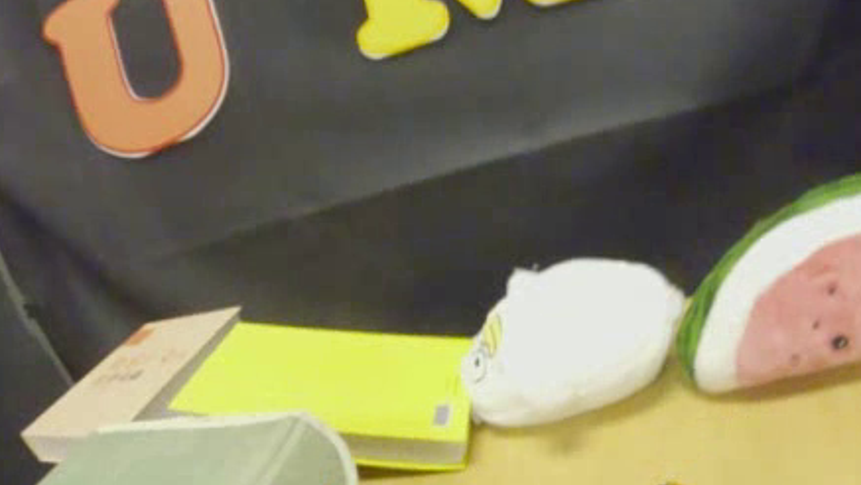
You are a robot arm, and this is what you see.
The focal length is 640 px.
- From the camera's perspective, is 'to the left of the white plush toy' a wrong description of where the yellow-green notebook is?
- No
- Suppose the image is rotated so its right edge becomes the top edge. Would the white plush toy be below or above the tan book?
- Above
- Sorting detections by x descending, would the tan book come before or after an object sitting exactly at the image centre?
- After
